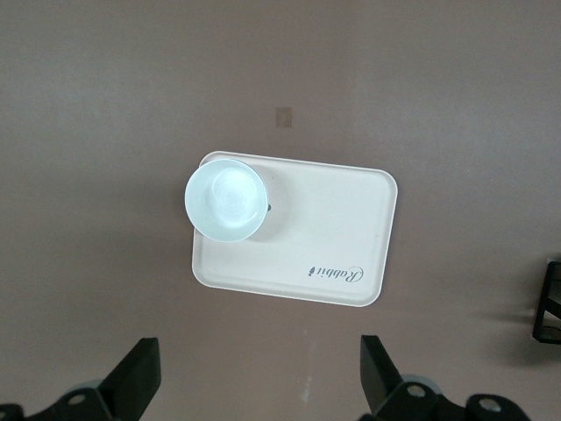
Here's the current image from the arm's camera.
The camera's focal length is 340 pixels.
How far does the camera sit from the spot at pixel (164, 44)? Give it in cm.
That's 50.7 centimeters.
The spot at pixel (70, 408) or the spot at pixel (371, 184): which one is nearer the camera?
The spot at pixel (70, 408) is in front.
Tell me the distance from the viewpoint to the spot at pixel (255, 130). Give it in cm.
That's 52.0 centimeters.
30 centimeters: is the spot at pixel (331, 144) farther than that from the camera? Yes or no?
Yes.
